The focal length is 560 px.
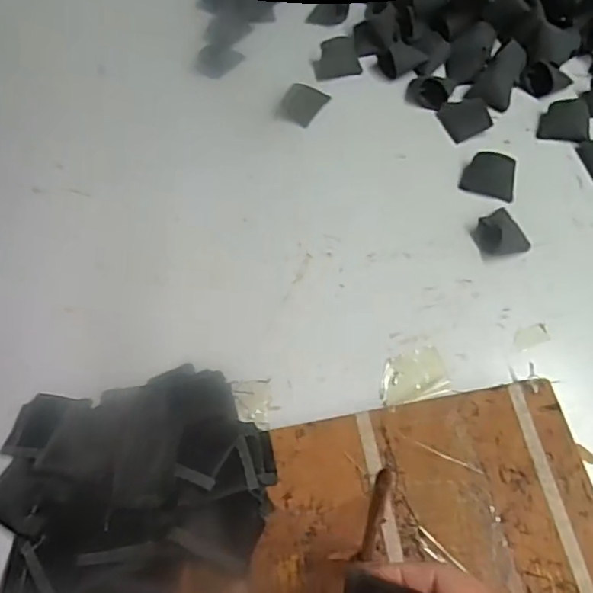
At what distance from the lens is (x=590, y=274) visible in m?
0.45

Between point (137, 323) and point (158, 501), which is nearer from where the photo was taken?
point (158, 501)

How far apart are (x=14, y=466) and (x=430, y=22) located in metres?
0.55

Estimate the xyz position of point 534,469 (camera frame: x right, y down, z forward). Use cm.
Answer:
(15.6, 11.4, 36.6)

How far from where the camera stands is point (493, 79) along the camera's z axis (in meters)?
0.53

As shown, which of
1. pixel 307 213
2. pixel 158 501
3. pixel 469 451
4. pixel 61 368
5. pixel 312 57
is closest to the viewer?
pixel 158 501

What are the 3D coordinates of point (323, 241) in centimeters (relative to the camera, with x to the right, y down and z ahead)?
(2.3, -4.7, 47.5)

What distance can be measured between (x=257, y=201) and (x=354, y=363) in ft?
0.57

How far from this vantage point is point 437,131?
528mm

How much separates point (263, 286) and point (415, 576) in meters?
0.25

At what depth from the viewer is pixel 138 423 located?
37.4cm

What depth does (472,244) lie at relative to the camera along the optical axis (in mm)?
465

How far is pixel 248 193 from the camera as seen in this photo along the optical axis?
0.51 metres

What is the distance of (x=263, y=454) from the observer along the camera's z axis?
37.4 cm

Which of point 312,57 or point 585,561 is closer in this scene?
point 585,561

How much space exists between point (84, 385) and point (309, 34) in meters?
0.43

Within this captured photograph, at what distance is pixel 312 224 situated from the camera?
1.584 feet

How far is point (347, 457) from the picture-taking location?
0.38 meters

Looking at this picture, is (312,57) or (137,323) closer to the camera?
(137,323)

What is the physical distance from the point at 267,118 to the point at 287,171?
0.235 ft

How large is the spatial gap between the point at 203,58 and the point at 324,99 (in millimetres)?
145

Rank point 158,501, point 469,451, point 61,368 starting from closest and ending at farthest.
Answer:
point 158,501
point 469,451
point 61,368

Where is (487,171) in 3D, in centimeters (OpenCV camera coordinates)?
(16.9, -11.1, 49.3)
